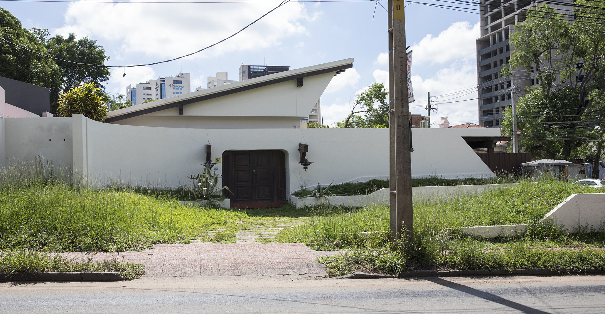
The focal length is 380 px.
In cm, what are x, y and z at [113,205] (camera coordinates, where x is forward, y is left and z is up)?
(868, 436, -113)

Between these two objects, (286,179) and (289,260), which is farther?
(286,179)

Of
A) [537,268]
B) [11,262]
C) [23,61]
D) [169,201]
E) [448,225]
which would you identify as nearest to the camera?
[11,262]

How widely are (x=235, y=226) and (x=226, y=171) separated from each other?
19.0 feet

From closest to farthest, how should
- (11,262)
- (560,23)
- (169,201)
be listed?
1. (11,262)
2. (169,201)
3. (560,23)

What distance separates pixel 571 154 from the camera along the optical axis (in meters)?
30.8

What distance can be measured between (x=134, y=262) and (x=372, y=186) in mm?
11080

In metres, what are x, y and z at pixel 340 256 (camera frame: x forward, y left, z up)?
(6.99, -0.70, -1.84)

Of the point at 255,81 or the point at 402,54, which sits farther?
the point at 255,81

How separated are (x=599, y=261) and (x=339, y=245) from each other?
4.79 metres

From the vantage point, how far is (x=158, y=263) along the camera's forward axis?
21.6 feet

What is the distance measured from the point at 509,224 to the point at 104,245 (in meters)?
9.18

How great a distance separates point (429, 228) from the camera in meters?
7.34

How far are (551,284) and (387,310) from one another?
10.8 feet

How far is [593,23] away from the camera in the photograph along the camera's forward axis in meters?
28.3

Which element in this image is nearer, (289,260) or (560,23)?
(289,260)

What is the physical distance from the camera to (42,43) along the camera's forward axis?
29119 millimetres

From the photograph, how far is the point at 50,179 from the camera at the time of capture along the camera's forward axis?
34.3 feet

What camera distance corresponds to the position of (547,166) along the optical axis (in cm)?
2220

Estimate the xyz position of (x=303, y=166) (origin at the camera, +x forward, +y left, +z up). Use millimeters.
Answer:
(16444, -16, -433)

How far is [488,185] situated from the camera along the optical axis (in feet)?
45.4

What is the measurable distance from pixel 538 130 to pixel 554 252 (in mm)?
27472

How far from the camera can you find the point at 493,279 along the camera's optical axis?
649 centimetres
